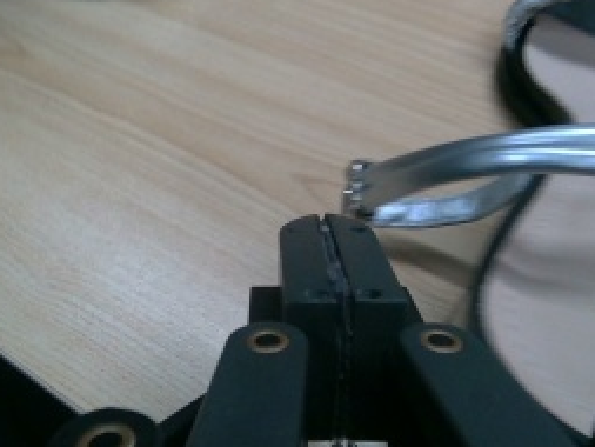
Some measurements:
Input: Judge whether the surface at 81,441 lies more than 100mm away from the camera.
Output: No
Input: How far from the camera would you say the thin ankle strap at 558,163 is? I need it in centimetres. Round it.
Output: I'd say 10cm.
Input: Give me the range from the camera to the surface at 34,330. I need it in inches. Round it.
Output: It's 6in away.
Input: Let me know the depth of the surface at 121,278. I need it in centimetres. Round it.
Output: The camera is 15cm from the surface at 121,278.
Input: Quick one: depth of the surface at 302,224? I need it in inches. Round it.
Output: It's about 4in away.
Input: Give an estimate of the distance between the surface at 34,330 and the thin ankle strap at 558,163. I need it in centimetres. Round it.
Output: My estimate is 14cm.
